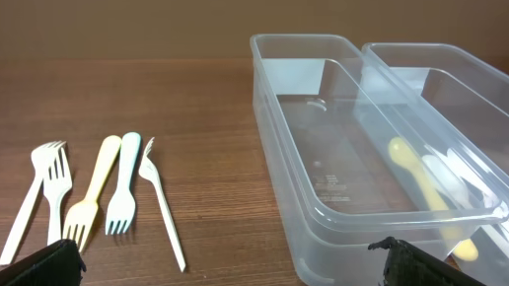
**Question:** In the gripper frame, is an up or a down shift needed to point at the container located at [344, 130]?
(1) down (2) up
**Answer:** 1

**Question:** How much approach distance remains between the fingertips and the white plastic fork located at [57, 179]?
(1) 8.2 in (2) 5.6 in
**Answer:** 1

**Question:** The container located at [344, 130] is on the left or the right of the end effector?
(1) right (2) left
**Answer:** 1

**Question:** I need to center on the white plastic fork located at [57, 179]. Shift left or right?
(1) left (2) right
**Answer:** 1

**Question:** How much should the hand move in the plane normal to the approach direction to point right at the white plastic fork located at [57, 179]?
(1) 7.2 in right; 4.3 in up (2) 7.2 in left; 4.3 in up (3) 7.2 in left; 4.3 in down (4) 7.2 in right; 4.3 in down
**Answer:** 3

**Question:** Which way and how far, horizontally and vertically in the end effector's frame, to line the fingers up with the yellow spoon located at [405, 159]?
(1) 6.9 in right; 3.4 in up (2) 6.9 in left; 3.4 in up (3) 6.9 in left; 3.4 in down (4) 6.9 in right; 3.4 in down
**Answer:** 4

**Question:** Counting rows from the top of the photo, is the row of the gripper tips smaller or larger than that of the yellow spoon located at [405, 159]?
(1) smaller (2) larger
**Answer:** 2

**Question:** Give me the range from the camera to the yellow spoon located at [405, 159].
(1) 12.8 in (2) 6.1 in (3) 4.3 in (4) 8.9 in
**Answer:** 1

